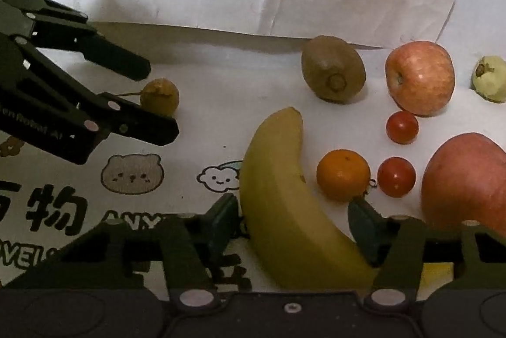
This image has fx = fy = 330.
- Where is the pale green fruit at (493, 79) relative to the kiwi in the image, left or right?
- right
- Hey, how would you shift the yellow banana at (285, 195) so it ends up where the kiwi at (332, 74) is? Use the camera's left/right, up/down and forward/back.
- 3.4 centimetres to the right, 7.1 centimetres up, 10.6 centimetres forward
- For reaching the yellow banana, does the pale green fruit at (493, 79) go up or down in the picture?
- down
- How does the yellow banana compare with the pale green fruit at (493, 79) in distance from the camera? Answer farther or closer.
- closer
